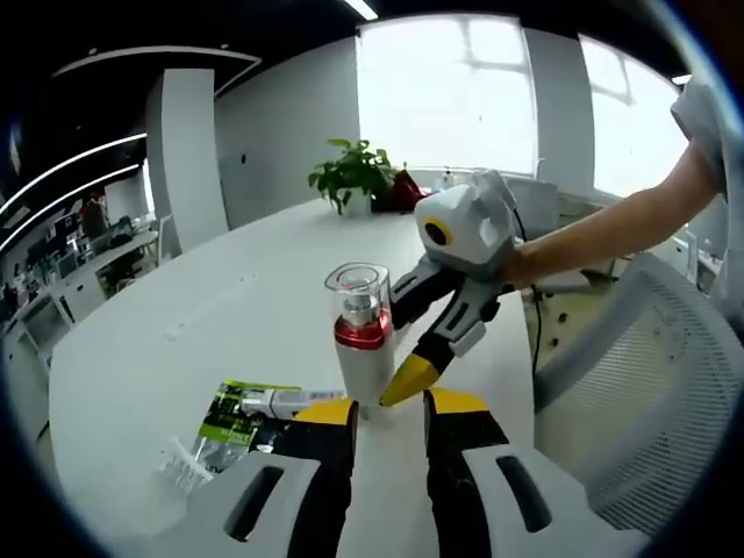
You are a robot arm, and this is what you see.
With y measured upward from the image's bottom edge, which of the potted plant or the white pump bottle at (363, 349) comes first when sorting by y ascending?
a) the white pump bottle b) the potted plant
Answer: a
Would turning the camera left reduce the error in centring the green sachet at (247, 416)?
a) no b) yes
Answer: b
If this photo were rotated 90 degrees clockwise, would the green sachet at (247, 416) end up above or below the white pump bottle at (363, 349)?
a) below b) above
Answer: b
